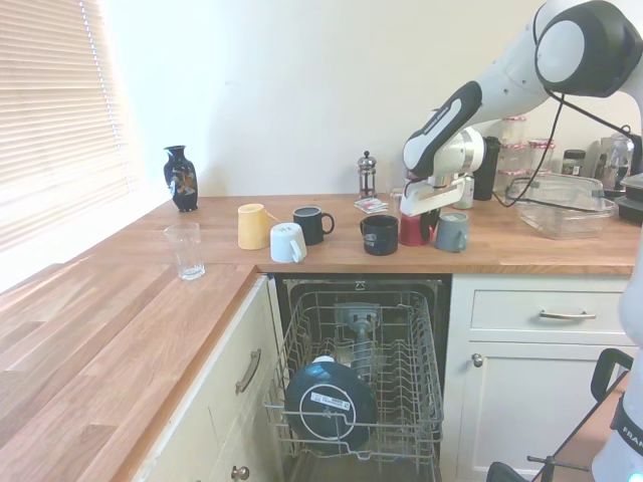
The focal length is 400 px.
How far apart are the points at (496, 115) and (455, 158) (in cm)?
15.6
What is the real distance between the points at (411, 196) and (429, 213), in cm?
10.3
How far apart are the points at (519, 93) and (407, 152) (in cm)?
26.1
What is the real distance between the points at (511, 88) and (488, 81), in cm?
4.4
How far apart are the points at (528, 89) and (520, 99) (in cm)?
2.0
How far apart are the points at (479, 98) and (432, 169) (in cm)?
19.0
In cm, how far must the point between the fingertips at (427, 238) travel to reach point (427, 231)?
3.6
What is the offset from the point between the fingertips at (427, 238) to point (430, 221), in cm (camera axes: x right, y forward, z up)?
-0.3, -4.2, 4.5
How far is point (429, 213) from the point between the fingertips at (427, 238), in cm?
8.9
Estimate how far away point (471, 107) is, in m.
0.69
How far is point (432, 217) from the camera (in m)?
1.06
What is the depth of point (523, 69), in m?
0.61
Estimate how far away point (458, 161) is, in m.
0.85
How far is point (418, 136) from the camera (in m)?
0.83
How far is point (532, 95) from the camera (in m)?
0.64
